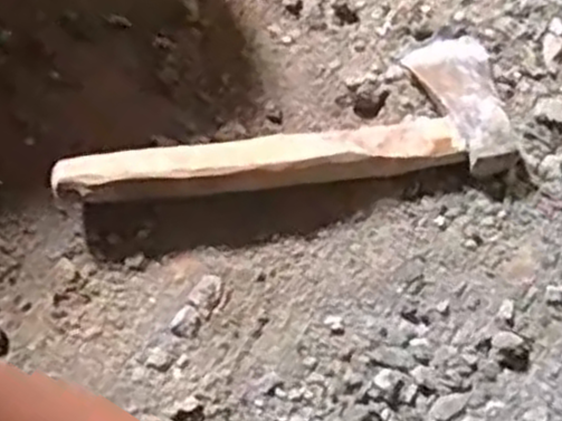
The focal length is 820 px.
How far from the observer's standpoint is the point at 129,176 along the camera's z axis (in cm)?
49.6

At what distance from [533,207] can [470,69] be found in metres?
0.10

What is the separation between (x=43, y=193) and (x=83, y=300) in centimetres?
7.4

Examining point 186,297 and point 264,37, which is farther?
point 264,37

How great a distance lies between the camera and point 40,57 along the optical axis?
1.913ft

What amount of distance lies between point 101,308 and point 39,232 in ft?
0.20

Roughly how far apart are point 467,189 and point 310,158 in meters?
0.10

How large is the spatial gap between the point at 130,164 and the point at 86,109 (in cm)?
8.7

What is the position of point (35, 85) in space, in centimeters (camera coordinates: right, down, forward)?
(-15.8, -8.2, 57.4)

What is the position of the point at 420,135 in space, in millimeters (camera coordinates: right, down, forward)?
(88, -47, 509)

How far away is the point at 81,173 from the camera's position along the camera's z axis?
1.635 ft

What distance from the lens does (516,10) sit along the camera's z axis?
56.8 cm

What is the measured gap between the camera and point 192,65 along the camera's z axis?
1.886ft

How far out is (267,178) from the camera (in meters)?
0.50

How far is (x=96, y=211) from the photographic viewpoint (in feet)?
1.73

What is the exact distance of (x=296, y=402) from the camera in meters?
0.48

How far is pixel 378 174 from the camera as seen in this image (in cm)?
51.2

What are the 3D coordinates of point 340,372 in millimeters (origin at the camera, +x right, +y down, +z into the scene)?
(36, 95, 478)

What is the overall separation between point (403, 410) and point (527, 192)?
0.532ft

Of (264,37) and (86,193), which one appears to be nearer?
(86,193)
